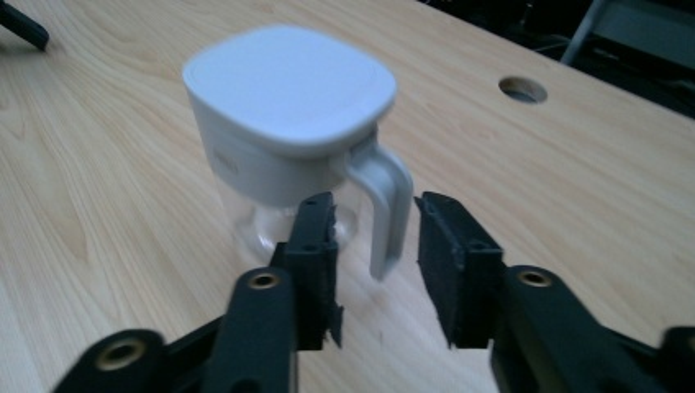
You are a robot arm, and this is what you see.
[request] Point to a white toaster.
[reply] I can't tell, because I don't see any white toaster.
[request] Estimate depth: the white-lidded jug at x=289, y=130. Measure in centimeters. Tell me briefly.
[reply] Somewhere near 13.5 cm.
